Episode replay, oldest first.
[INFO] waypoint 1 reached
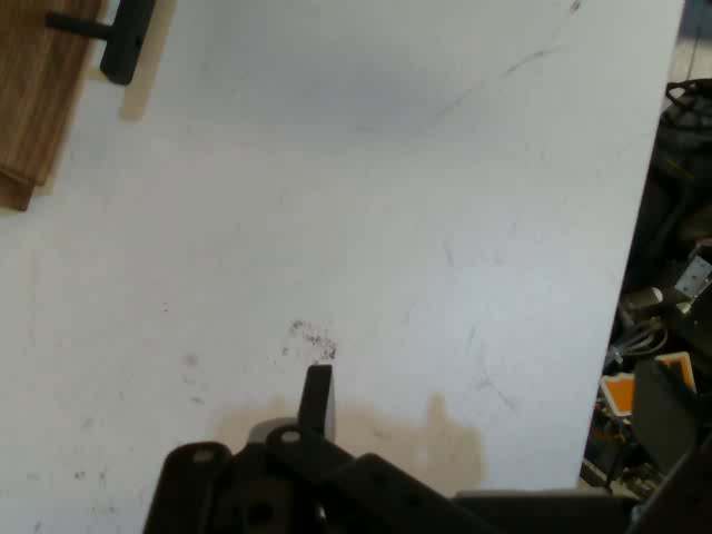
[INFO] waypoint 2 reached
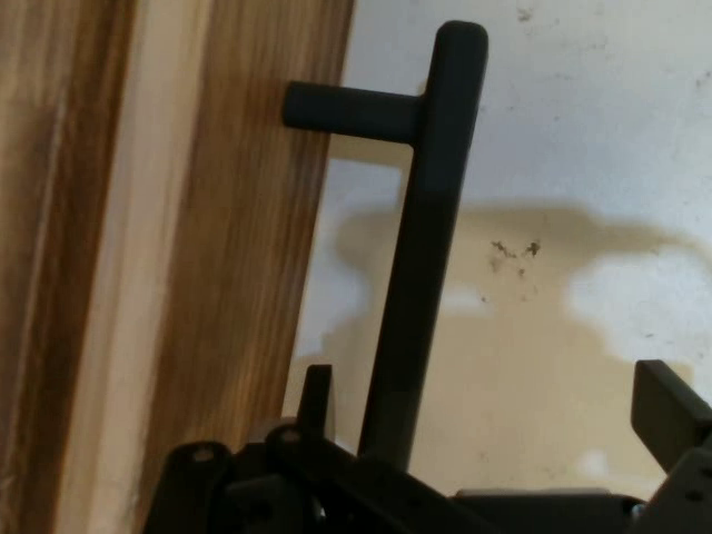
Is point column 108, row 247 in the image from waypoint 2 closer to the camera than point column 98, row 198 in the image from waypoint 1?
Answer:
Yes
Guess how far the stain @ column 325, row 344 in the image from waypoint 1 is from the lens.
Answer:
Approximately 42.9 cm
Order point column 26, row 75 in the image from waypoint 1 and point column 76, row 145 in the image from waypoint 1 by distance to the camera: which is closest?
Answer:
Point column 26, row 75 in the image from waypoint 1
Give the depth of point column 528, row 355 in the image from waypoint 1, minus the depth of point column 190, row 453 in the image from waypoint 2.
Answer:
30.1 cm
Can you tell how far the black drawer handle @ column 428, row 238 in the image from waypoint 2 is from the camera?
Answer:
Approximately 19.0 cm
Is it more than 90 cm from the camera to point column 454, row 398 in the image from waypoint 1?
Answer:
No
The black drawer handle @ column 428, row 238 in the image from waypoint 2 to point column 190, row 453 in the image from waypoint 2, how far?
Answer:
Approximately 9.5 cm
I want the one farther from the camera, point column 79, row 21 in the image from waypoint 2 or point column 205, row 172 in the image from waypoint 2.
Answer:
Point column 205, row 172 in the image from waypoint 2
